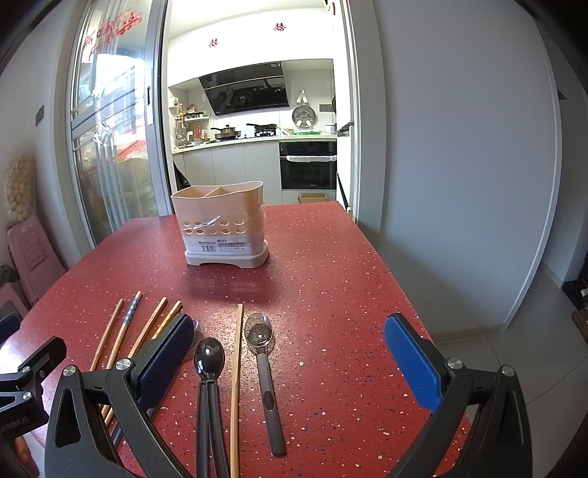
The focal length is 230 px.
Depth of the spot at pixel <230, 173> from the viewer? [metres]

2.058m.

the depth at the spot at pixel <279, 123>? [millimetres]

2191mm.

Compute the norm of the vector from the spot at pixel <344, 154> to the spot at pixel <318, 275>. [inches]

28.6in.

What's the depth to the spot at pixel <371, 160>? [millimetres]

497mm.

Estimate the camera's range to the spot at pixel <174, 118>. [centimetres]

200.1cm.

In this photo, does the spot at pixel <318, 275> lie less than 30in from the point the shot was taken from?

Yes.

